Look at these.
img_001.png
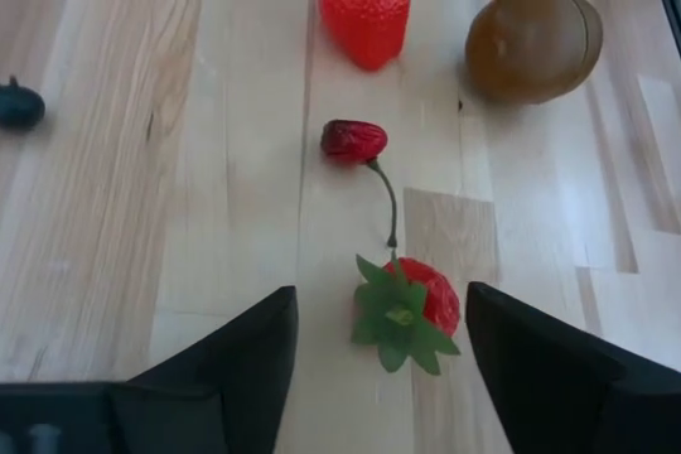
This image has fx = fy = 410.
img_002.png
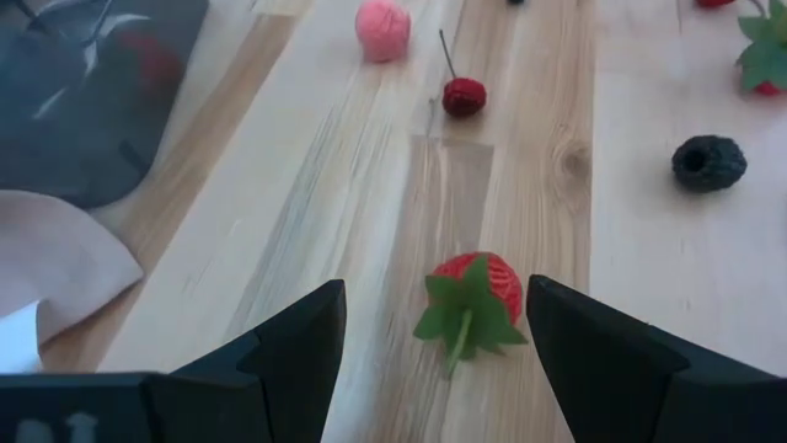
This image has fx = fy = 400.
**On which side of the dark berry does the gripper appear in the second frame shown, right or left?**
left

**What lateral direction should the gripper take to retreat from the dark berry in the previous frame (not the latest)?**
right

